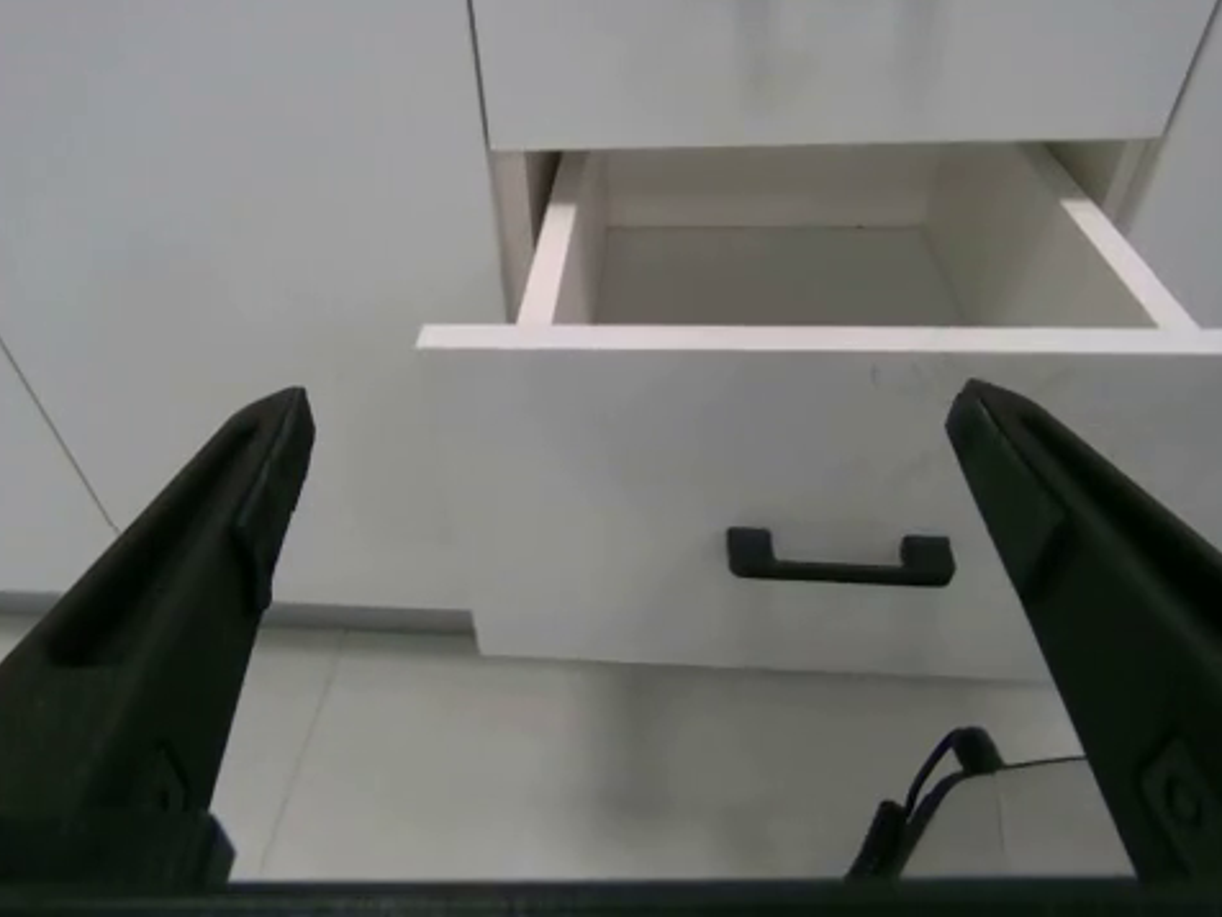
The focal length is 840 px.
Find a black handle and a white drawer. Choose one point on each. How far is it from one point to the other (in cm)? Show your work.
Black handle: pixel (925, 568), depth ≈ 38.3 cm
White drawer: pixel (617, 68), depth ≈ 45.7 cm
Difference in the image plane ≈ 29.8 cm
Depth difference = 45.7 - 38.3 = 7.4 cm
Straight-line distance = sqrt(difference in the image plane^2 + depth difference^2) = sqrt(29.8^2 + 7.4^2) = 30.7 cm
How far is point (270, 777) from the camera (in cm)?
77.5
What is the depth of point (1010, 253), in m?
0.56
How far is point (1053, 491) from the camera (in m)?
0.10
